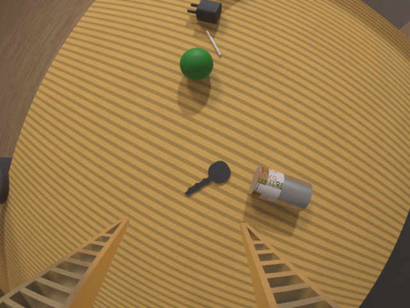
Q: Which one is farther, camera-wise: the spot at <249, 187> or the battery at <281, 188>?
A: I think the spot at <249, 187>.
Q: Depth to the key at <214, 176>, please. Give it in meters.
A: I'd say 0.226 m.
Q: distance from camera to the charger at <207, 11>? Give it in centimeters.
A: 21.9 cm or so.
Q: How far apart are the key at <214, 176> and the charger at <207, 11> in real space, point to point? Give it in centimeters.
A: 20.4 cm or so.
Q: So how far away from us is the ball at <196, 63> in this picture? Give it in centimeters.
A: Somewhere near 20.1 cm.
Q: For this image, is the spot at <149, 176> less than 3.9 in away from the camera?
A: No
